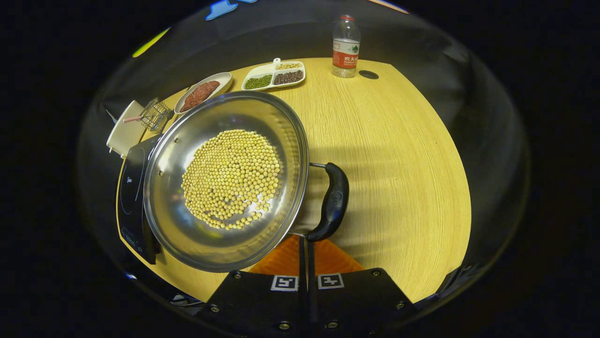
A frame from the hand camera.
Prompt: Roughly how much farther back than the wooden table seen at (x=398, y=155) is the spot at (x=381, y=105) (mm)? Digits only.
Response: 46

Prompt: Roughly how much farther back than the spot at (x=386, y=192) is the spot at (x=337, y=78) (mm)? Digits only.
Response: 114

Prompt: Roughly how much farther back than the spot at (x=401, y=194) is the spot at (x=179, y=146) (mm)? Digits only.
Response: 36

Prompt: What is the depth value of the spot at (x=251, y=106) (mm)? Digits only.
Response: 199

